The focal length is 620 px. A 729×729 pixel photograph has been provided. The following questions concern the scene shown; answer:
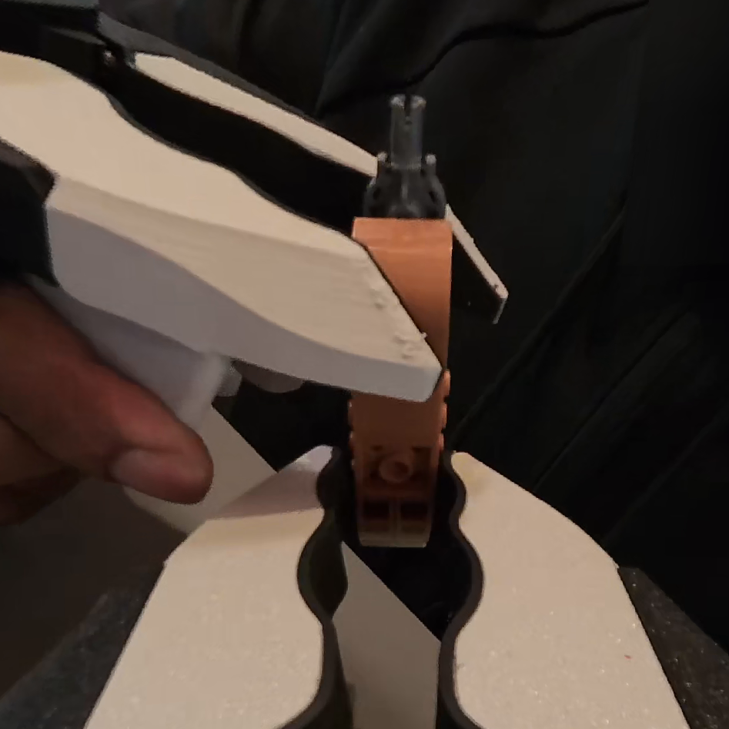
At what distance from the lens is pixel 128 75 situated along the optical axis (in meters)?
0.14

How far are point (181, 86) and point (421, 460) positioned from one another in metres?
0.09

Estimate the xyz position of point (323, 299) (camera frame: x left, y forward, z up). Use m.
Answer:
(0.005, 0.091, 0.007)

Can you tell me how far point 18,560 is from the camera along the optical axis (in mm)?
189

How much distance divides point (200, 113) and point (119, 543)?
0.14 m

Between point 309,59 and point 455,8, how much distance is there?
81 mm

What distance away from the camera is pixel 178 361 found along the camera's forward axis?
4.00 inches

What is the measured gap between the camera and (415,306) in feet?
0.34

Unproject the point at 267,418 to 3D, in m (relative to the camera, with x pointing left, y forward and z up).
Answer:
(0.051, 0.342, -0.034)

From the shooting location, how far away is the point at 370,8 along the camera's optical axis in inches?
13.18

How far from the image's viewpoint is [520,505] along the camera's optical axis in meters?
0.10

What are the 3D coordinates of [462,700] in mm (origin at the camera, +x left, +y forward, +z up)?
(-12, 64, -39)

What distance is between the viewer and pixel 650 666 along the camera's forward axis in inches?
2.69

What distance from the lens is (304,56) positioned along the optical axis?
1.170 ft

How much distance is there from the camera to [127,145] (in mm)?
101
